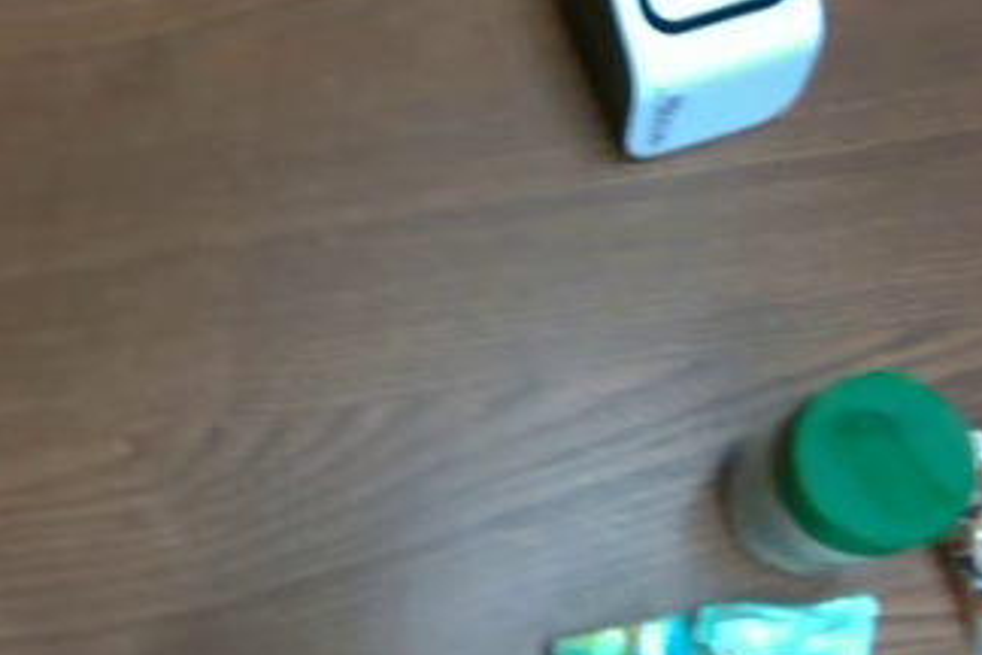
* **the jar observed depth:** 34.9cm
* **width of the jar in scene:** 6.4cm
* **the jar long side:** 9.2cm
